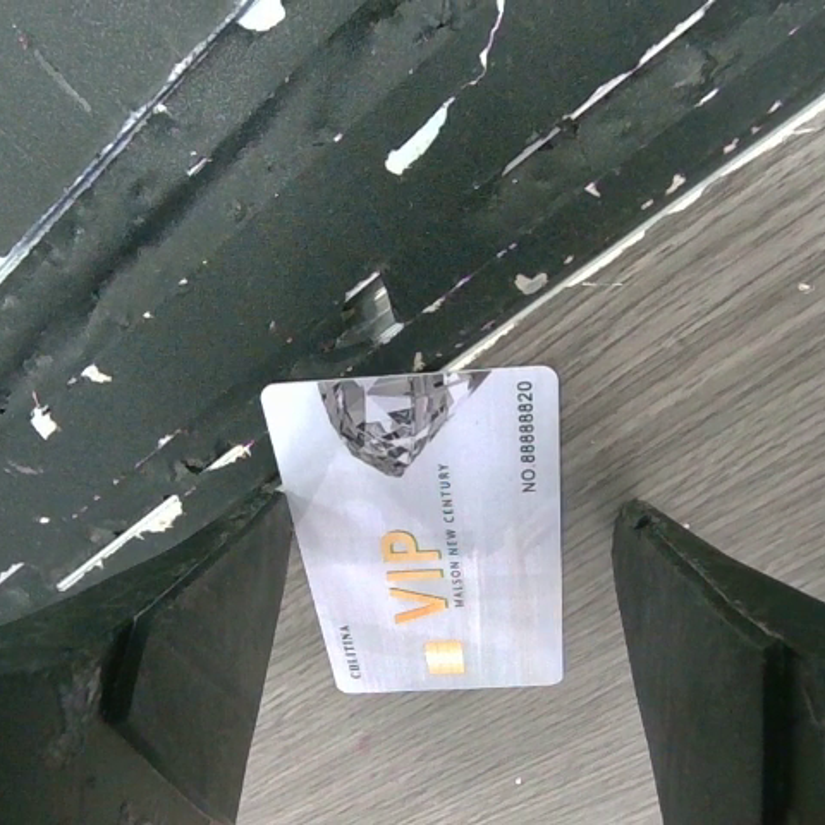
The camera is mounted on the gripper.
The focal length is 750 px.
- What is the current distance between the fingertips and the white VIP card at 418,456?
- 1.4 centimetres.
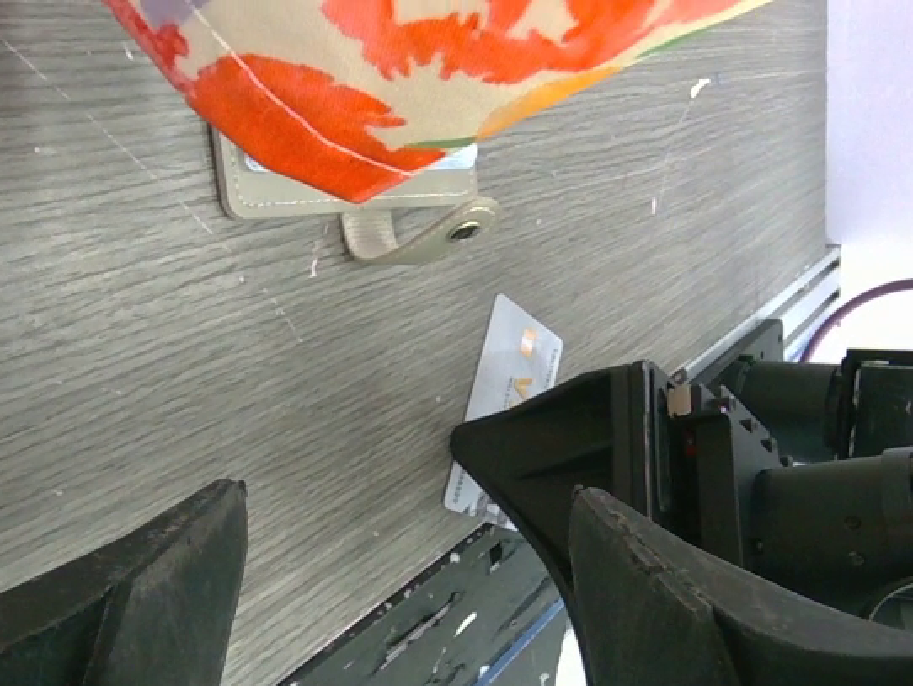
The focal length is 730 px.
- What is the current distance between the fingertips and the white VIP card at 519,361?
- 15.9 centimetres.
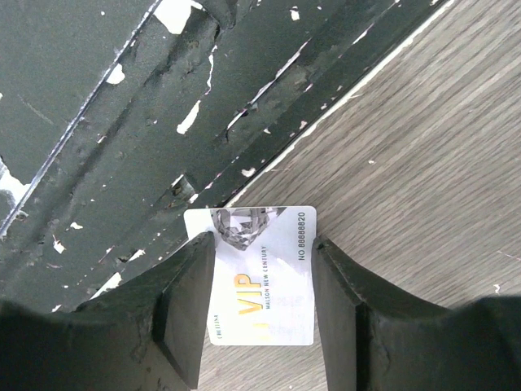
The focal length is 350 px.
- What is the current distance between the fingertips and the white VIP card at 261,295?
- 3.1 centimetres.
